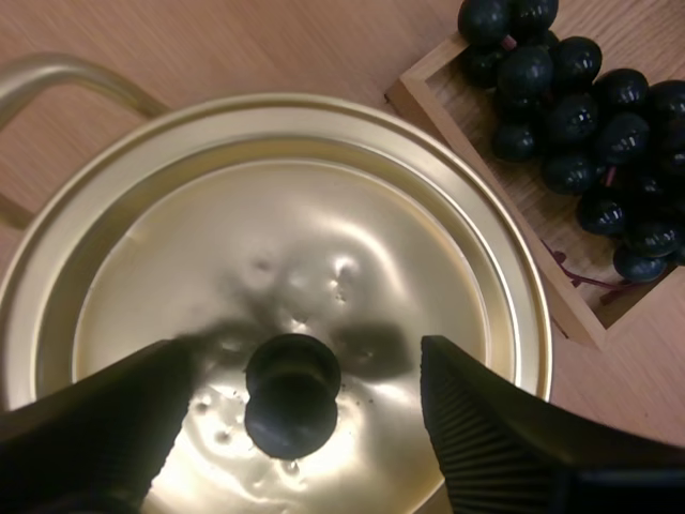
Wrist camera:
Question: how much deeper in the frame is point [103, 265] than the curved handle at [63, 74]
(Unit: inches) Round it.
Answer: 1 inch

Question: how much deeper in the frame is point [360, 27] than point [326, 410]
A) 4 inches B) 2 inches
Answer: A)

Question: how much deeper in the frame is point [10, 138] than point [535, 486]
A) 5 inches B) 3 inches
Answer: A)

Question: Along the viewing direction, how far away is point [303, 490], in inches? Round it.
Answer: 5 inches

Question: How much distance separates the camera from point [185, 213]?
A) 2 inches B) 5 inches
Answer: B)

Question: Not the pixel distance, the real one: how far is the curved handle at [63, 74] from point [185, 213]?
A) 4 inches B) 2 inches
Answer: B)

